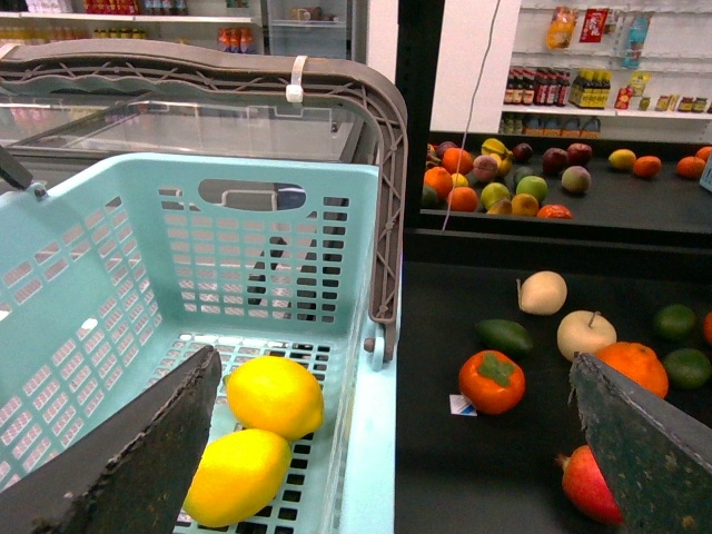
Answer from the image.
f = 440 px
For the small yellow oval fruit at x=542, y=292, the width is 8.2 cm.
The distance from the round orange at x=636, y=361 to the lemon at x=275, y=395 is 51.1 cm.
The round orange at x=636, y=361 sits 60.0 cm from the camera.
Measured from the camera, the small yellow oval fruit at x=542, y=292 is 78.8 cm away.
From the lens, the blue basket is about 43.1 cm away.
